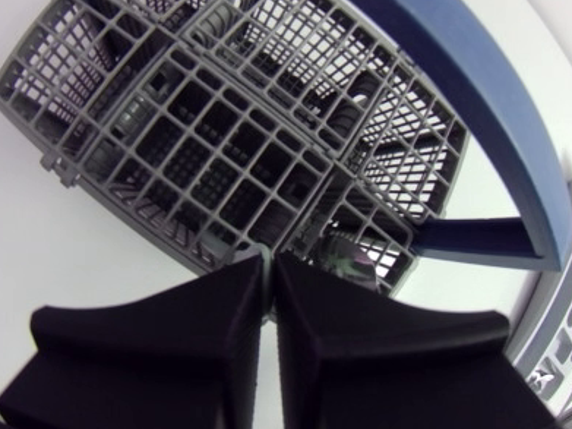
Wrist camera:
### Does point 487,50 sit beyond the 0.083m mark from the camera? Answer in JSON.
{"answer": false}

